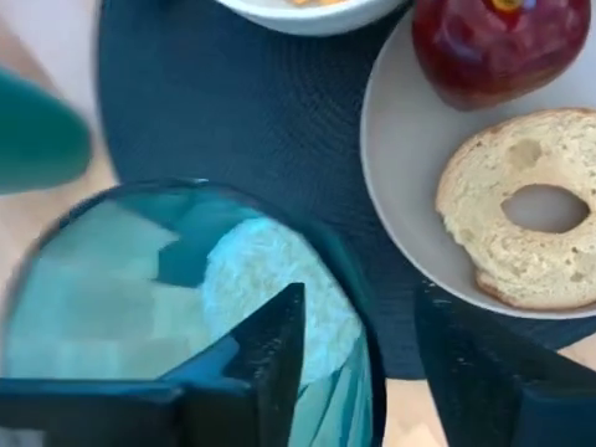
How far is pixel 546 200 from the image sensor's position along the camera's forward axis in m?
0.20

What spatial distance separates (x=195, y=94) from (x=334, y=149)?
0.09 metres

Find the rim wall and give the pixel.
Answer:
(368, 354)

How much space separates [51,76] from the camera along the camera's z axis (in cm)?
27.9

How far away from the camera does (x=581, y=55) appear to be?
7.83 inches

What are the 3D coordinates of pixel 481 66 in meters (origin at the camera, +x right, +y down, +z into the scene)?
(0.069, -0.060, 0.148)

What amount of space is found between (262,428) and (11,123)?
0.709ft

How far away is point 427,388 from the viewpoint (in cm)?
23.2

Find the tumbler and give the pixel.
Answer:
[169, 311]

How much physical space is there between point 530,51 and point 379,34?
0.10 m

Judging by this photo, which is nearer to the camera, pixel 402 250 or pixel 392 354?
pixel 402 250

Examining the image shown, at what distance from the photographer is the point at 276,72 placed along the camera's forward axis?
242mm

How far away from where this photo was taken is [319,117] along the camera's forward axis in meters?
0.24

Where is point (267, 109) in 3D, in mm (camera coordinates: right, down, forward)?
(-18, -68, 244)

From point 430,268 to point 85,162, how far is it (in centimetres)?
22.6

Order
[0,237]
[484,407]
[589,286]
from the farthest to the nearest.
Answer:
[0,237] → [589,286] → [484,407]

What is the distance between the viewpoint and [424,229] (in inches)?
8.46

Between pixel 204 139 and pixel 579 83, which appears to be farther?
pixel 204 139

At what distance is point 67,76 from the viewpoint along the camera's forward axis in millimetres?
276
